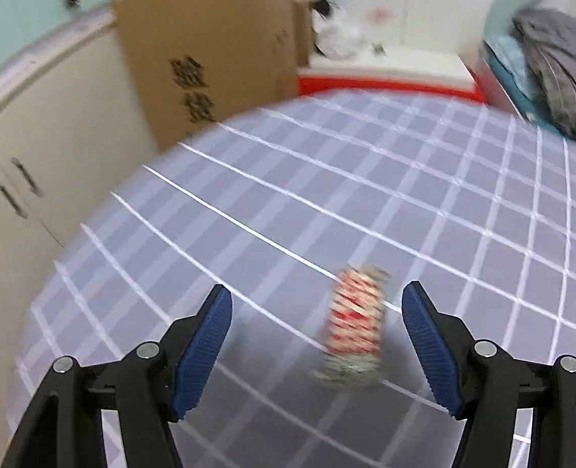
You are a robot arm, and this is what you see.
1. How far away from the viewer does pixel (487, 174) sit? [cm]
about 20.7 cm
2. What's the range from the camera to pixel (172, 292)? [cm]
about 17.7 cm
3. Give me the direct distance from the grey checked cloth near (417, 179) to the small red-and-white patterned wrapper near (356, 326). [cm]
about 12.4 cm
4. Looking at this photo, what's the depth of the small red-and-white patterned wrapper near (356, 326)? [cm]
about 14.3 cm
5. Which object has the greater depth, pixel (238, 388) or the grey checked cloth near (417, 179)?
the grey checked cloth near (417, 179)
